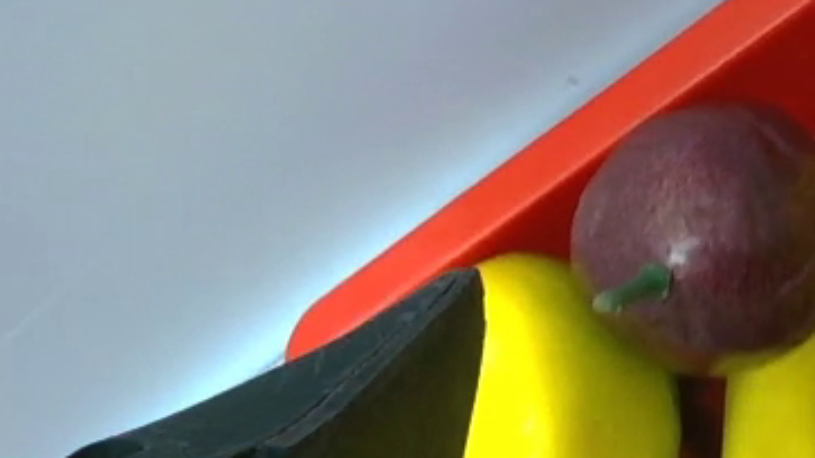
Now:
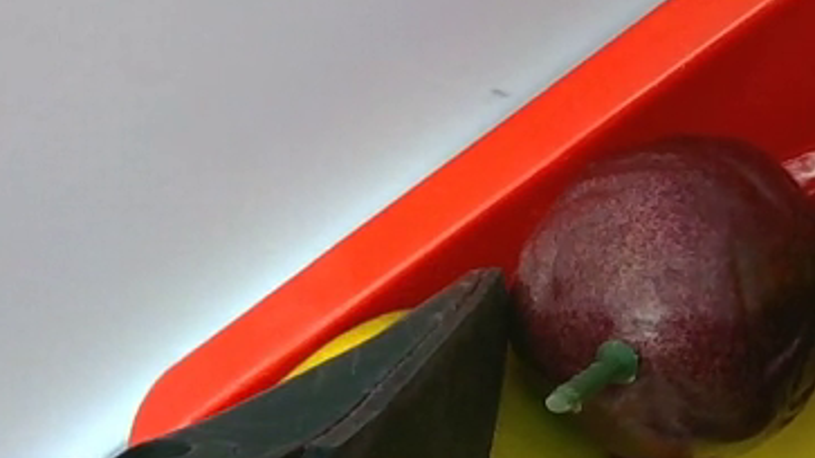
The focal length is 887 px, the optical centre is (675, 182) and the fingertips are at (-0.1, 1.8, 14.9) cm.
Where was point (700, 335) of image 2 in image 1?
[721, 260]
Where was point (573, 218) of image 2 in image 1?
[621, 169]
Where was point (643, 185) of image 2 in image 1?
[678, 140]
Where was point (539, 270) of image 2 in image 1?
[594, 210]
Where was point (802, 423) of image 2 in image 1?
out of view
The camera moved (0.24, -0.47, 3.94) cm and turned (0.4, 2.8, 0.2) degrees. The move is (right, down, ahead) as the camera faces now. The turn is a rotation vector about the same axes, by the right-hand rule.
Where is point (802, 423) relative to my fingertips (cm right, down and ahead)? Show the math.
In image 1: out of view, so can't triangulate
Depth by eye ≈ 14.5 cm
Right of the camera = (x − centre x) × depth ÷ focal length = (802 − 675) × 14.5 ÷ 887 = 2.1 cm
Down from the camera = (y − centre y) × depth ÷ focal length = (423 − 182) × 14.5 ÷ 887 = 3.9 cm
From the fingertips = (right, down, depth) − fingertips = (2.1, 3.9, 14.5) − (-0.1, 1.8, 14.9) = (2.2, 2.1, -0.4) cm
If I closed now, would that point be between the fingertips? maybe
